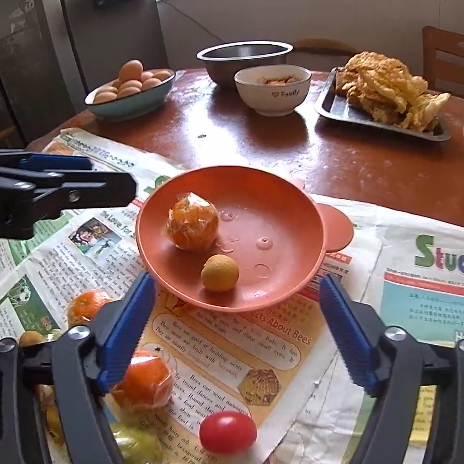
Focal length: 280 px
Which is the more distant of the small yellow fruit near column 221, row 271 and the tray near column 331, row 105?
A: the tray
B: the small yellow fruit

A

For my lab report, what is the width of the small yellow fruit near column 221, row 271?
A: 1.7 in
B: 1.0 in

B

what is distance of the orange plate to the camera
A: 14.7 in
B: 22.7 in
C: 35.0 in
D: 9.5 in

D

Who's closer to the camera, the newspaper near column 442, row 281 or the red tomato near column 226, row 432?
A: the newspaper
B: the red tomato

B

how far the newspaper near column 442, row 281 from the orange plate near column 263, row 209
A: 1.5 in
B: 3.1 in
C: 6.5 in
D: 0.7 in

C

